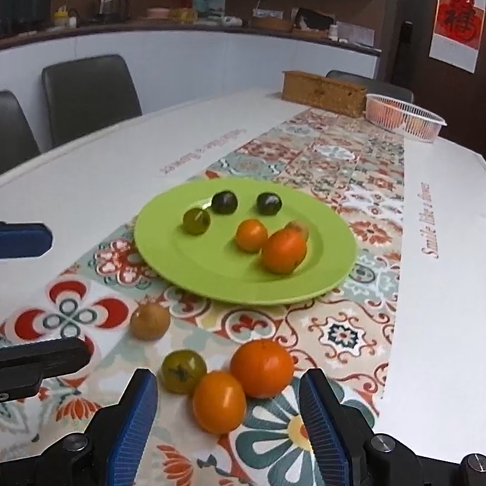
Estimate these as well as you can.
Tapping the orange @ (262, 366) on its left side as the camera sees it: will that move the orange @ (262, 366) away from the brown fruit @ (149, 323)?
yes

To swap the places of the orange @ (262, 366) and the brown fruit @ (149, 323), which way in the image must the brown fruit @ (149, 323) move, left or right?
right

